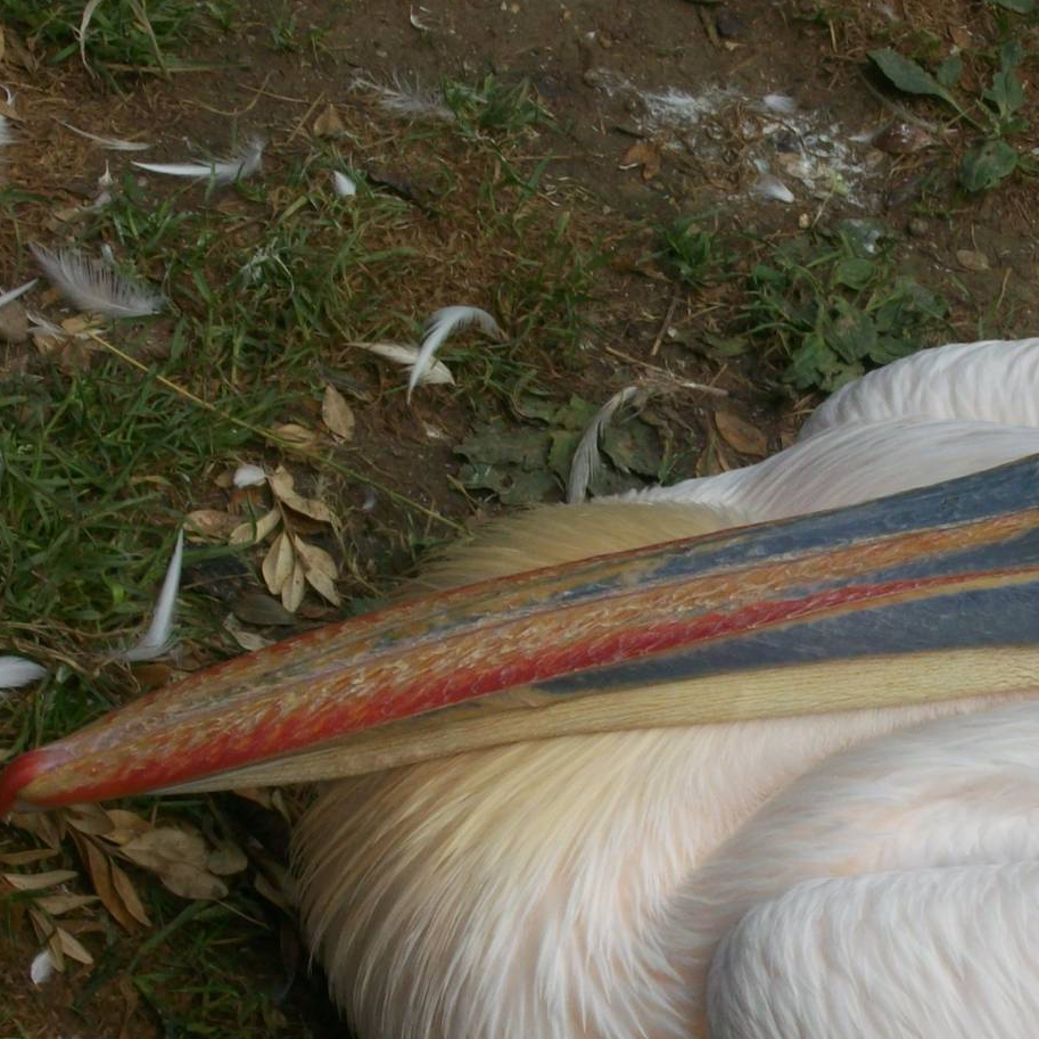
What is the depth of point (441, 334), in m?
1.80
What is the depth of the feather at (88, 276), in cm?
183.2
